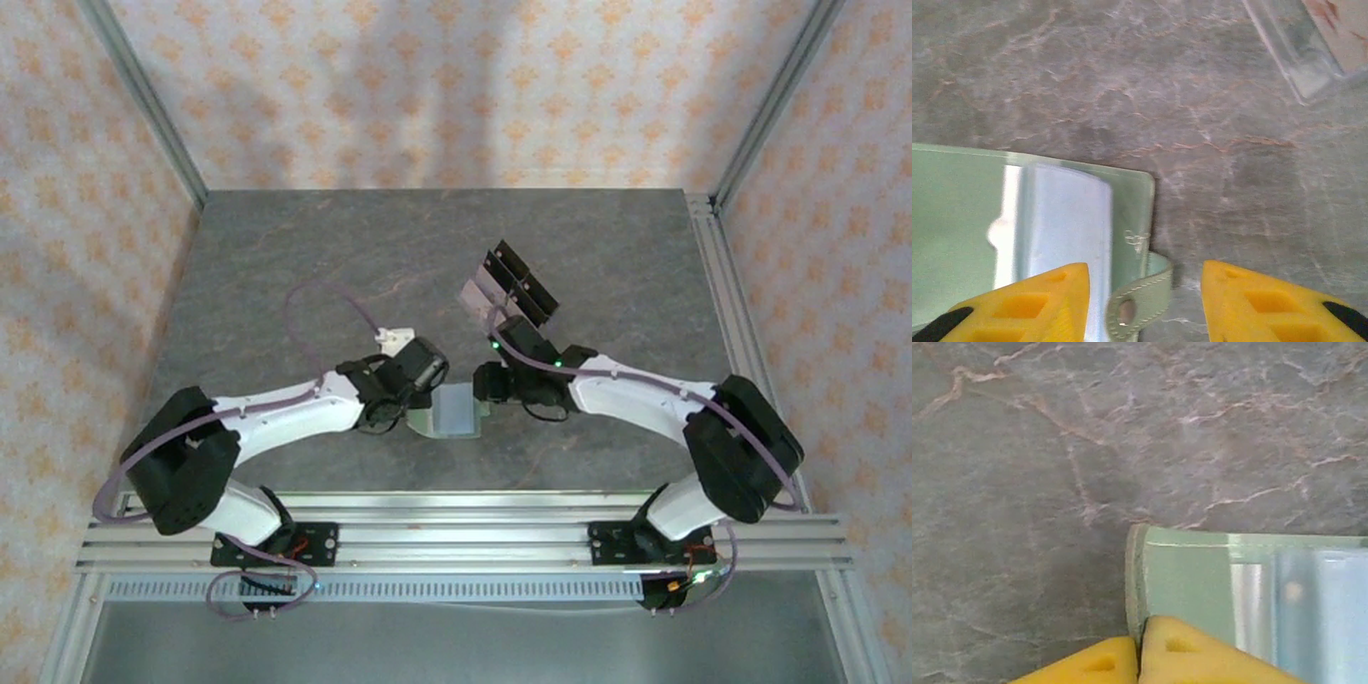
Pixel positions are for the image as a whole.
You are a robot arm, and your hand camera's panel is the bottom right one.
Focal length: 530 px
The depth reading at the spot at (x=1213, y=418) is 153 millimeters.
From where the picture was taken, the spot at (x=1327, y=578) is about 149 millimeters away.
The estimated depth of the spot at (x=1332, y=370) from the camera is 157 millimeters.
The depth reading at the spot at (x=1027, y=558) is 147 millimeters.
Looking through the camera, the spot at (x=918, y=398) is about 145 millimeters away.
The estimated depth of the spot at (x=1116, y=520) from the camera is 150 millimeters.
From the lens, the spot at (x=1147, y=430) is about 151 millimeters away.
